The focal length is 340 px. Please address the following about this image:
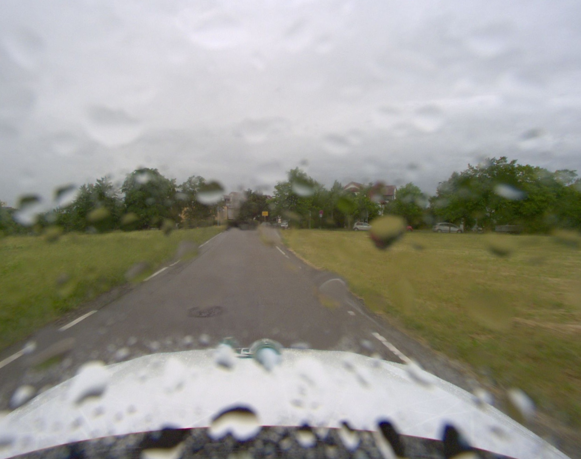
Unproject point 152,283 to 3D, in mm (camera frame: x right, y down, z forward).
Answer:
(-3576, 1379, 8392)

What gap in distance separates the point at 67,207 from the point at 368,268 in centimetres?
5946

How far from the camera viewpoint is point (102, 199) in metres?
49.8

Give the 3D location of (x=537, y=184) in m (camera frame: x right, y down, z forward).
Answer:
(32.13, -5.97, 49.69)

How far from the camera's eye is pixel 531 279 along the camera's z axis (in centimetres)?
856

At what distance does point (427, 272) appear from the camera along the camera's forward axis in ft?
31.0

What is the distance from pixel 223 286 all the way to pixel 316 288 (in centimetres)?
218

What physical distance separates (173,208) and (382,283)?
191 ft

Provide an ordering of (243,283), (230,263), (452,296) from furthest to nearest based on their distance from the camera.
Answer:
(230,263) → (243,283) → (452,296)

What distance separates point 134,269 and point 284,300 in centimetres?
605

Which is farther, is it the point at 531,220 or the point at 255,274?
the point at 531,220

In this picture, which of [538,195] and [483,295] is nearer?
[483,295]

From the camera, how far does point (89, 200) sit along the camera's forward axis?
4608 centimetres

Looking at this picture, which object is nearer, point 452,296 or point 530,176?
point 452,296

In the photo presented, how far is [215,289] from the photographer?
7.70 meters

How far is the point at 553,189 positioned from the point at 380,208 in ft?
85.9

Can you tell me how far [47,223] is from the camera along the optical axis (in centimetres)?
4681

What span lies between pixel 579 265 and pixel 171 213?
60.8 meters

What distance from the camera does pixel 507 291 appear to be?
23.4 ft

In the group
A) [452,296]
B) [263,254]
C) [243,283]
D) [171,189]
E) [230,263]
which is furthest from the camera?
[171,189]

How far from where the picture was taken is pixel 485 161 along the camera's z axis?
175 feet

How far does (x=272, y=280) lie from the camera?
8850 mm

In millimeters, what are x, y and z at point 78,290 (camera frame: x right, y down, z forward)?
(-4531, 1289, 6739)
